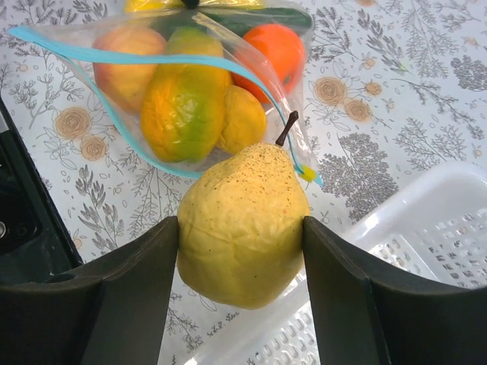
If you stood facing the lens, would the yellow-green fruit seen at (246, 121) be on your right compared to the pale blue zip strip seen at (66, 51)?
no
Suppose the pale blue zip strip gets flicked horizontally so it leaves the picture as soon as possible. Does it go right or left?
left
